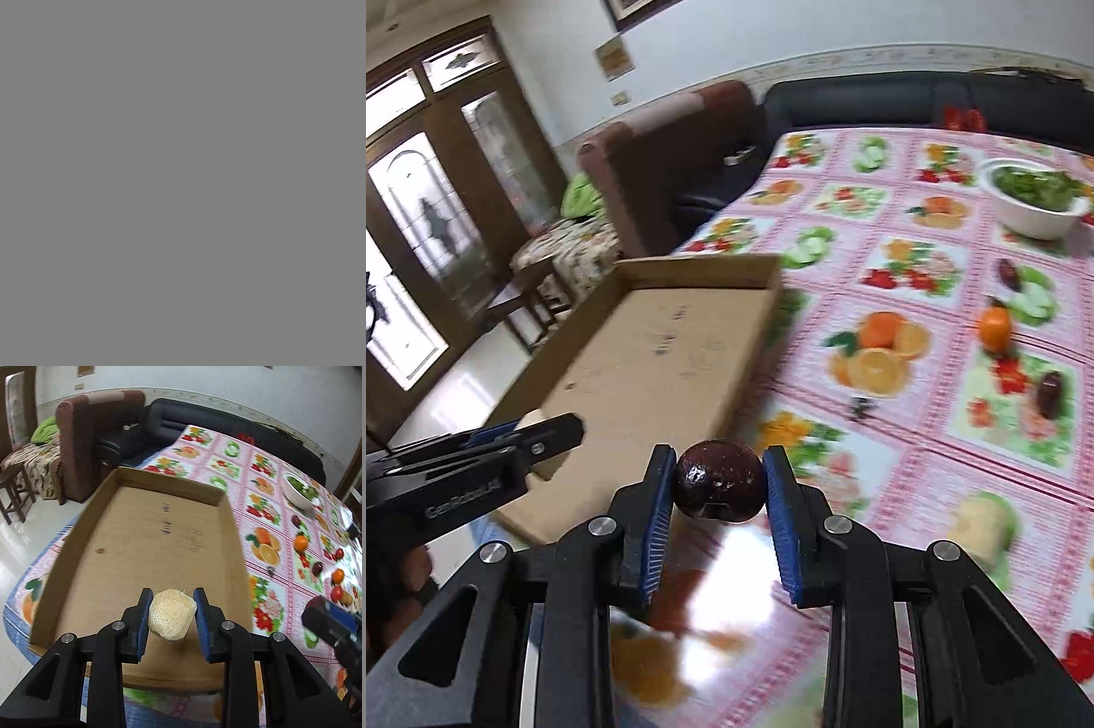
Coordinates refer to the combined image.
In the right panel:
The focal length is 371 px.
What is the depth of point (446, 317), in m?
2.379
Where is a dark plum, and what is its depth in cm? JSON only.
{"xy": [719, 480], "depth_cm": 10.8}
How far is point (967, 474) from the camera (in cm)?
17.6
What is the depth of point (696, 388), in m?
0.287
